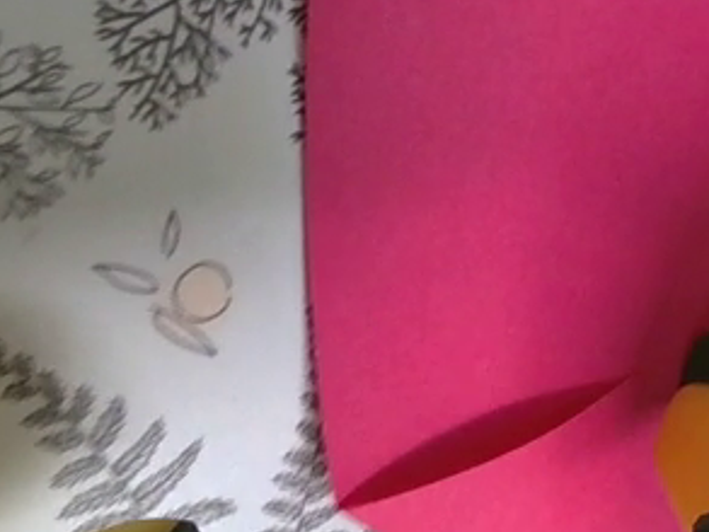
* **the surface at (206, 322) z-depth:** 4.5 inches
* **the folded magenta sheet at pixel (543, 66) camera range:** 5.1 inches
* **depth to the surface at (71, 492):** 4.3 inches
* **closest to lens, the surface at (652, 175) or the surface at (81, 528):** the surface at (81, 528)
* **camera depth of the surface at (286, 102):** 4.4 inches
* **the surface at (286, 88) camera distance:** 4.4 inches
